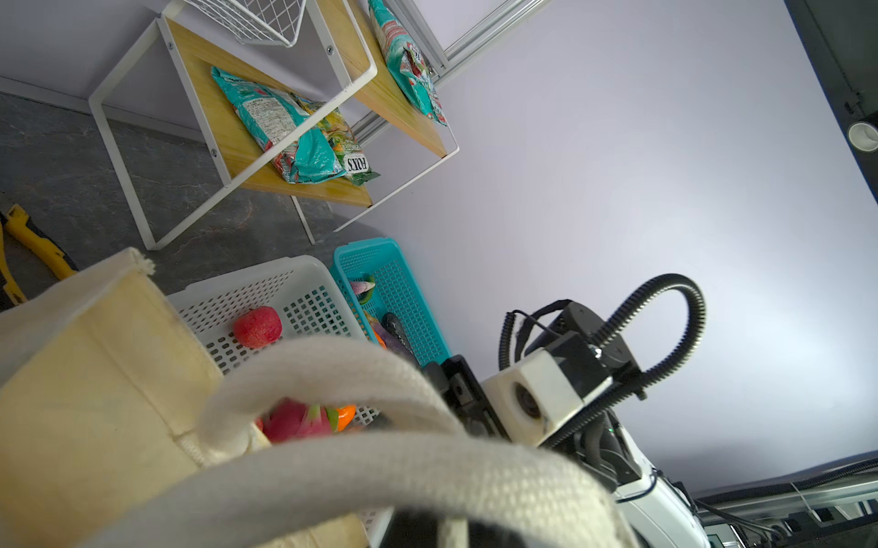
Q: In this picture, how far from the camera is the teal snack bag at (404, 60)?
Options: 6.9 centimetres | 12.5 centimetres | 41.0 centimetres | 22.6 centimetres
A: 41.0 centimetres
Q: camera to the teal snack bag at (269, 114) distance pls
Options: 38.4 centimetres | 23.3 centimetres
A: 38.4 centimetres
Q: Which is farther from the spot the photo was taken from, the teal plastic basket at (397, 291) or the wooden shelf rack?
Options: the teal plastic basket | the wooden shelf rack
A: the teal plastic basket
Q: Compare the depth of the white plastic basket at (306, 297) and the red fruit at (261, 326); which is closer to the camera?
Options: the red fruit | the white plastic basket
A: the red fruit
